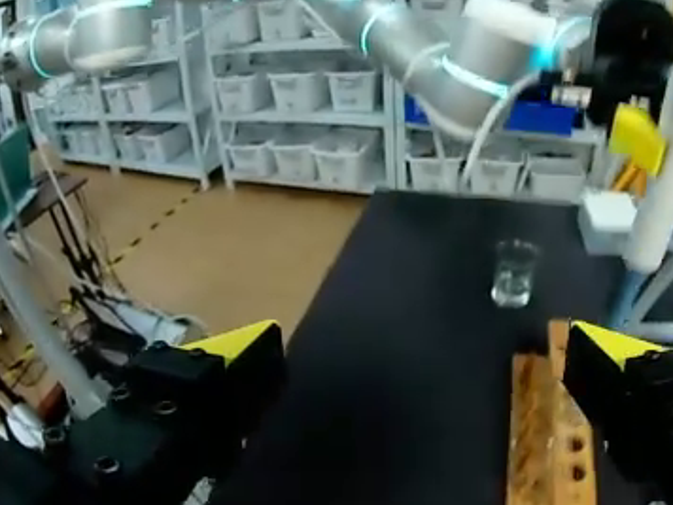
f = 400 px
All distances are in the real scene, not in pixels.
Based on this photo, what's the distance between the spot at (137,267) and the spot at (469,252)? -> around 1.94 m
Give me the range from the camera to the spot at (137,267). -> around 2.05 m
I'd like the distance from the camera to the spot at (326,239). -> around 2.10 m
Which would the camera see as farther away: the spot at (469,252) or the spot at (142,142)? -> the spot at (142,142)
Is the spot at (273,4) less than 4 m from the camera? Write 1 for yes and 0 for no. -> 1
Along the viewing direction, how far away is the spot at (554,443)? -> around 0.29 m
